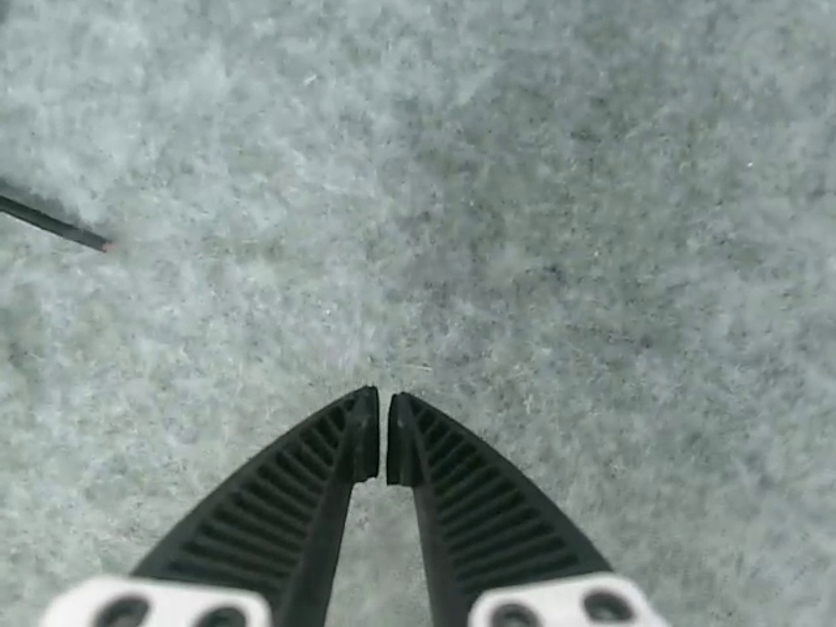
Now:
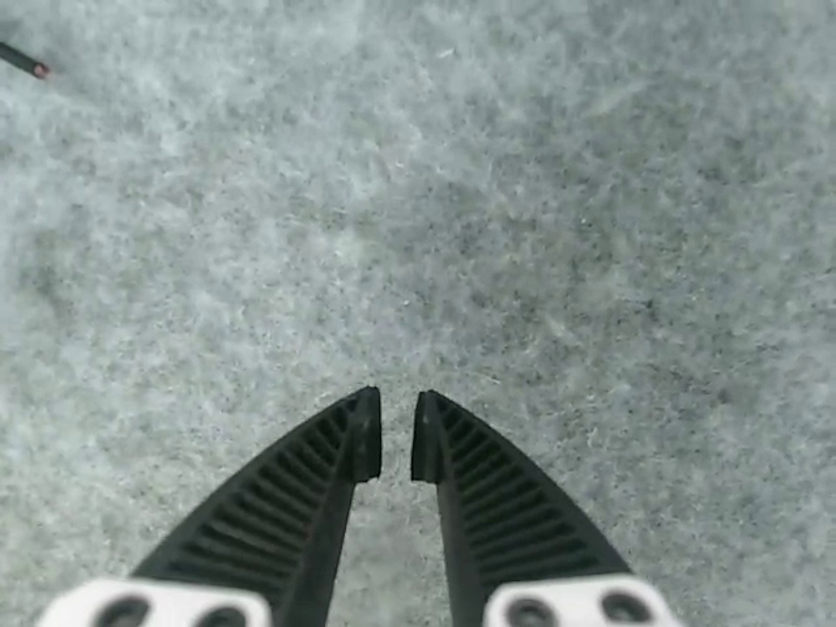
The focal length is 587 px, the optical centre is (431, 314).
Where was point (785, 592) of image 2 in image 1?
[753, 519]
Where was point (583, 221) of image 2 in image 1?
[471, 204]
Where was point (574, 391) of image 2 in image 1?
[500, 364]
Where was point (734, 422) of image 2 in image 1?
[662, 364]
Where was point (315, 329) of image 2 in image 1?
[252, 352]
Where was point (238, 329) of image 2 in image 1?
[184, 366]
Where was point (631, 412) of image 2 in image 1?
[560, 373]
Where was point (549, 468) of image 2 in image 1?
[497, 442]
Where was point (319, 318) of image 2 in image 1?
[253, 341]
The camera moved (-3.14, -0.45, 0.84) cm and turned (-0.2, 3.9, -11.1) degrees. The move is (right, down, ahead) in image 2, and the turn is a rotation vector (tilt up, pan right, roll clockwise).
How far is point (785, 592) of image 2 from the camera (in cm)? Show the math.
Same point in image 1: (753, 519)
Lens distortion: small
Without the rotation = (753, 519) rotated by (0.2, -3.9, 11.1) degrees = (660, 563)
Parallax in x = 660 - 785 = -125 px
Pixels from centre = 660 - 431 = 229 px
Depth = (focal length * move right - pixels from centre * move ahead) / parallax = (587 * (-3.14) - 229 * 0.84) / (-125) = (-1843.18 - 192.36) / (-125) = -2035.54 / (-125) = 16.3 cm
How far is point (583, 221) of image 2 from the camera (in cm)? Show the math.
Same point in image 1: (471, 204)
Lens distortion: small
Without the rotation = (471, 204) rotated by (0.2, -3.9, 11.1) degrees = (452, 208)
Parallax in x = 452 - 583 = -131 px
Pixels from centre = 452 - 431 = 21 px
Depth = (focal length * move right - pixels from centre * move ahead) / parallax = (587 * (-3.14) - 21 * 0.84) / (-131) = (-1843.18 - 17.64) / (-131) = -1860.82 / (-131) = 14.2 cm
